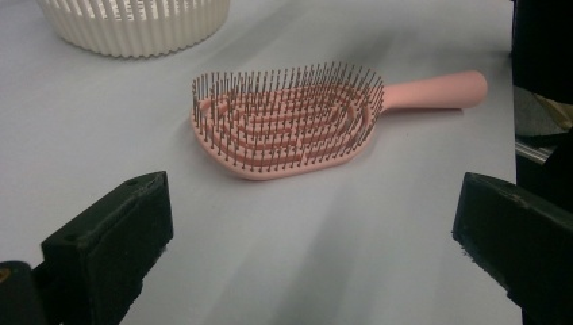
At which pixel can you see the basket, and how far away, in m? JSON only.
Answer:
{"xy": [135, 26], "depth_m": 0.198}

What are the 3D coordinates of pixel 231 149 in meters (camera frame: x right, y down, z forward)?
(-0.031, -0.007, 0.167)

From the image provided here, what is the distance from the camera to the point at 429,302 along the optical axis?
14.7cm

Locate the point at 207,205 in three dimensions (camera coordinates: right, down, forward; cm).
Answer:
(-4.3, 2.3, 15.9)

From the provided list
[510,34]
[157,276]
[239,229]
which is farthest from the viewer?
[510,34]

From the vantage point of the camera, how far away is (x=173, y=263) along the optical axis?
13.8 centimetres

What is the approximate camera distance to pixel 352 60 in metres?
0.271

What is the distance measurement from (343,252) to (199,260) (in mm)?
74

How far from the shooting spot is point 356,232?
0.164m

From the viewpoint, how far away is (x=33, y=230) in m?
0.137

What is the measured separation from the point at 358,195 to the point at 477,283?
0.255ft

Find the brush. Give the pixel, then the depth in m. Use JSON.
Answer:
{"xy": [291, 118], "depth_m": 0.193}

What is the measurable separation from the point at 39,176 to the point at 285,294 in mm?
142

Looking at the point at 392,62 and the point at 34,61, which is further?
the point at 392,62

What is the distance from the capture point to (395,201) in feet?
0.595

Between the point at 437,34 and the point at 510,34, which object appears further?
the point at 510,34

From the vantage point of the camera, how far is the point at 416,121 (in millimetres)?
233

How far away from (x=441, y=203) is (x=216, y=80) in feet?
0.585

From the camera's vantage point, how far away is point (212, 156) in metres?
0.162
